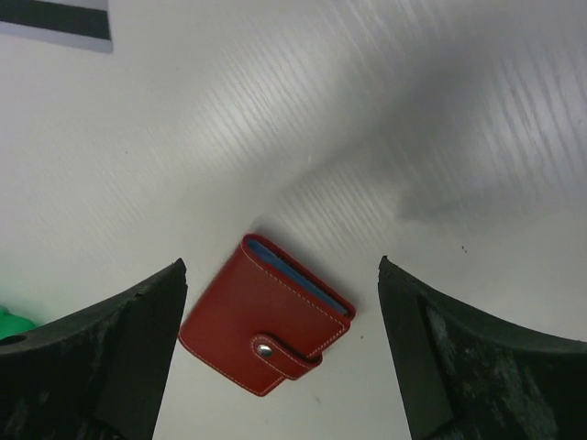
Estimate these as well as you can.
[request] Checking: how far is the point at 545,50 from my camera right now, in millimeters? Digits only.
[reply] 123
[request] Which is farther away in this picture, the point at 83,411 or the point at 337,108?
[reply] point at 337,108
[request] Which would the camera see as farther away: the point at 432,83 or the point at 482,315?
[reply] point at 432,83
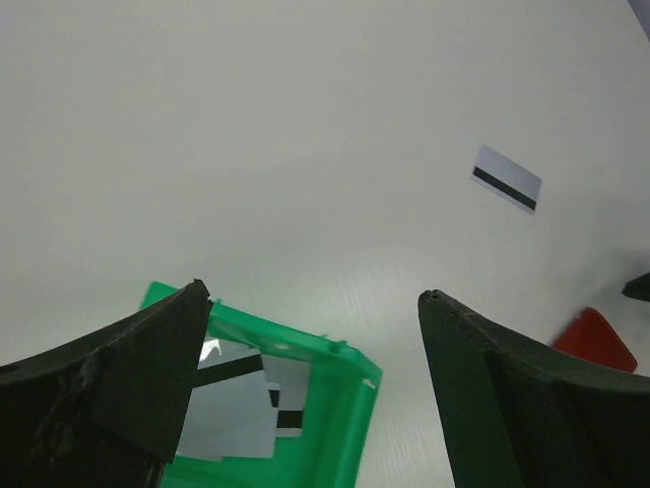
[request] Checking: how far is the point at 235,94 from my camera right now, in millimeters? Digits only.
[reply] 389
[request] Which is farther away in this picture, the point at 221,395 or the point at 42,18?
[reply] point at 42,18
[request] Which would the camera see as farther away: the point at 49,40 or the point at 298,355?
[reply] point at 49,40
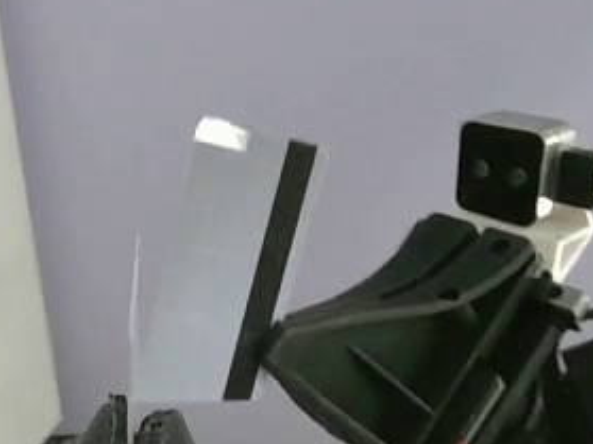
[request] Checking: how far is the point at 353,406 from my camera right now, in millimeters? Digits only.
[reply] 299
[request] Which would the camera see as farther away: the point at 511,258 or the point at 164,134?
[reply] point at 164,134
